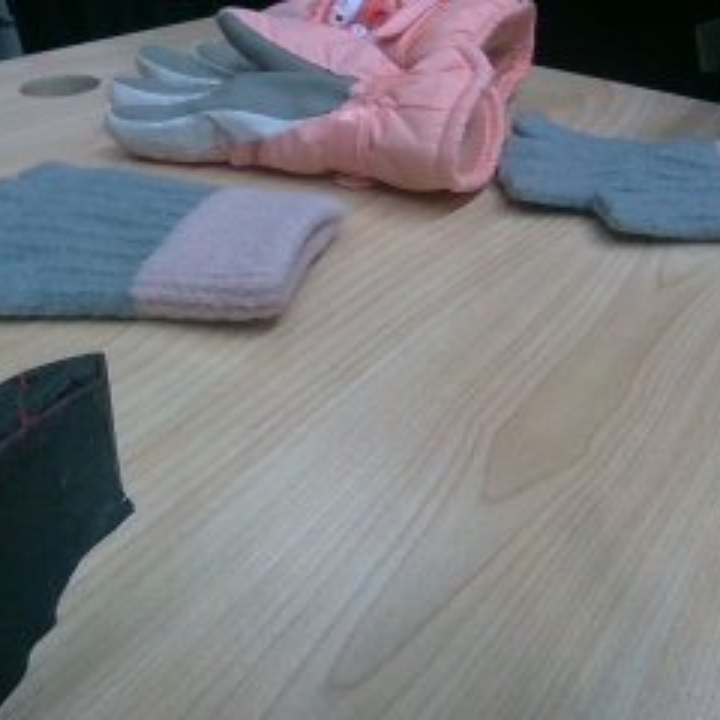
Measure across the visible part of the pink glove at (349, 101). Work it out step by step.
True size ≈ 19.0 cm
Edges: (140, 78), (501, 119)
Apparent size = √((501 − 140)² + (119 − 78)²) = 363 px
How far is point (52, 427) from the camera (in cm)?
7.6
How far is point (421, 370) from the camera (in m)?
0.200
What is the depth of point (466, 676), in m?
0.128
